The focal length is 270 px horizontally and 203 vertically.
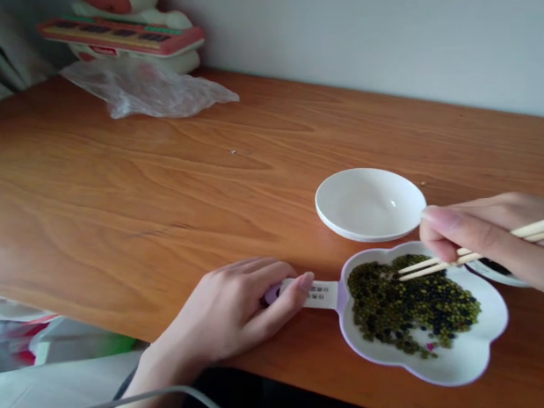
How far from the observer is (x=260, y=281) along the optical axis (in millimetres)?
235

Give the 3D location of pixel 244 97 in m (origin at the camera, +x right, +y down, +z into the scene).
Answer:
(-0.048, -0.272, 0.532)

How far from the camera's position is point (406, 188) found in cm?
27.8

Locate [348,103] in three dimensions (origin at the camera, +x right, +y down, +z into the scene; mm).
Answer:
(148, -256, 496)

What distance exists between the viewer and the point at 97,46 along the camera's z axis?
52.8cm

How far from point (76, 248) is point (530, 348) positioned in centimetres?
47.0

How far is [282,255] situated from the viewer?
31.2 cm

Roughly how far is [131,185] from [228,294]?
0.263m

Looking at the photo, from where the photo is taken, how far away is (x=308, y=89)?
0.530 metres

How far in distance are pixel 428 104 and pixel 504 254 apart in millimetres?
494

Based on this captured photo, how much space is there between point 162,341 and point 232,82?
572 millimetres

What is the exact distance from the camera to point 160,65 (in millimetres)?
504

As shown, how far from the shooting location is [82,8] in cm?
55.4

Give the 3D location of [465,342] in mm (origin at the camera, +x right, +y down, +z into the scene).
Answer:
(167, 159, 213)

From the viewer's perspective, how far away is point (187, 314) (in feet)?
0.806

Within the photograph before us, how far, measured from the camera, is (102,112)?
0.539 metres
